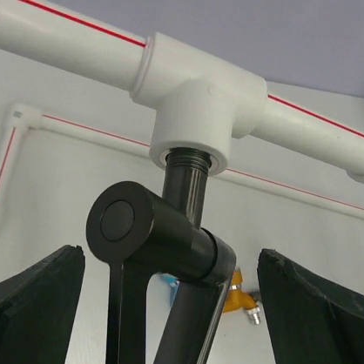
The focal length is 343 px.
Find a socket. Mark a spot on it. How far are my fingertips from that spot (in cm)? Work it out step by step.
Where the fingertips would meet: pixel (170, 253), depth ≈ 14.9 cm
Socket: pixel (190, 130), depth ≈ 14.9 cm
Ahead = object depth − fingertip depth = 14.9 − 14.9 = 0.0 cm
Right of the fingertips ≈ 0.9 cm
Down from the fingertips ≈ -5.3 cm
Distance = √(ahead² + right² + down²) = √(0.0² + 0.9² + (-5.3)²) = 5.4 cm
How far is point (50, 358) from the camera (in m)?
0.109
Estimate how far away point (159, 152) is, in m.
0.158
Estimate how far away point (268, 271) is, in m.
0.130
